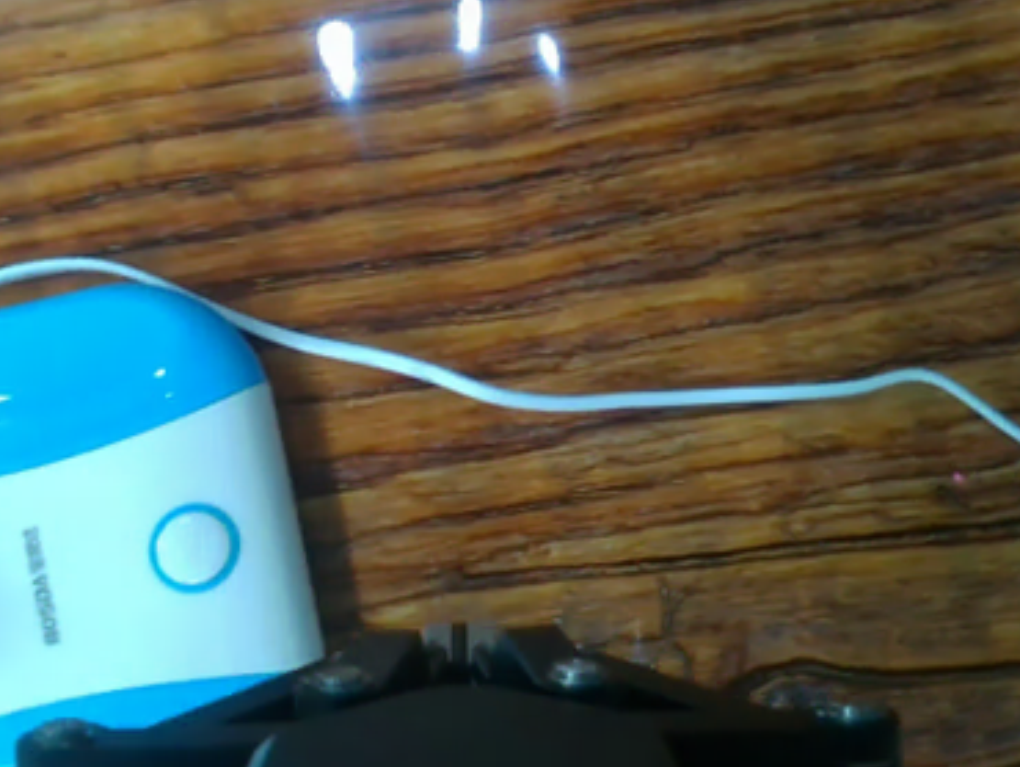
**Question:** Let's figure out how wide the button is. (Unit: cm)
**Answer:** 2.5

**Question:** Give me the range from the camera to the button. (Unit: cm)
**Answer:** 37.0

